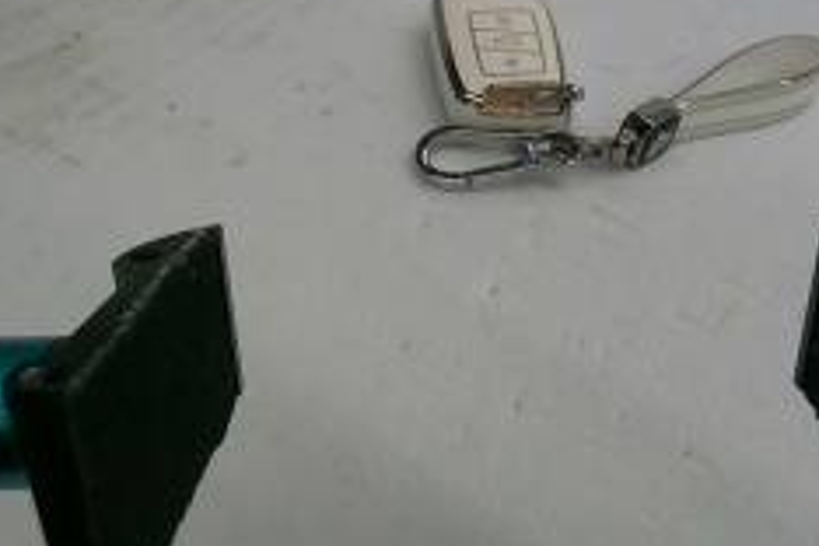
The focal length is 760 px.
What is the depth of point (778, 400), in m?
0.17
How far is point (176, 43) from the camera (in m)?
0.24
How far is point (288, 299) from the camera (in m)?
0.18
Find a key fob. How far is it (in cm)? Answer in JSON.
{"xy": [498, 50], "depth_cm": 22.6}
